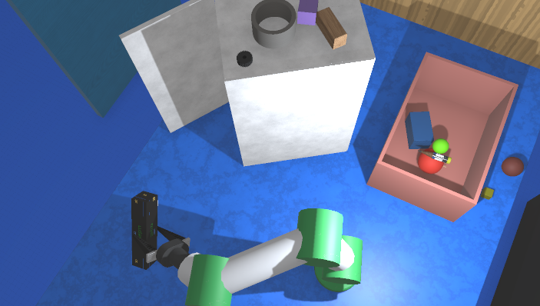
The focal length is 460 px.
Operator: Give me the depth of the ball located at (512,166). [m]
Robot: 1.32 metres
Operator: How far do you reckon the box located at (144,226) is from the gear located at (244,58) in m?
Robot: 0.46 metres
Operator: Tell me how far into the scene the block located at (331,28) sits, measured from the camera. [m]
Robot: 0.96 metres
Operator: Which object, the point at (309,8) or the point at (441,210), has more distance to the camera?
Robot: the point at (441,210)
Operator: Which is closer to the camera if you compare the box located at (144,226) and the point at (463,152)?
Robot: the box located at (144,226)
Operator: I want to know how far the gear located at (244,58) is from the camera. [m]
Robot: 0.98 metres
